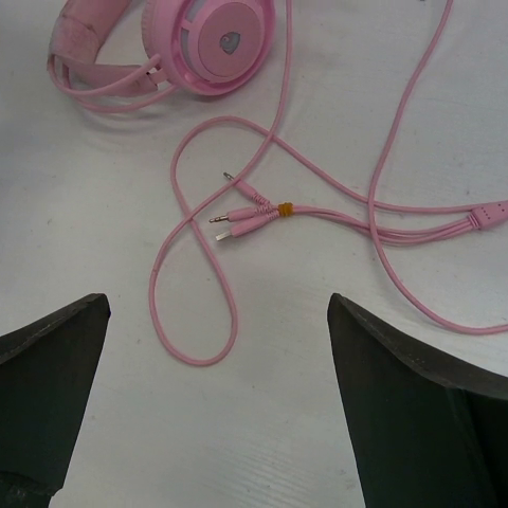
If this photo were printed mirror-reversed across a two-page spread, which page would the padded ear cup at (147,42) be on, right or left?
Right
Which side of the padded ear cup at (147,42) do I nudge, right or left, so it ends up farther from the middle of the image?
Right
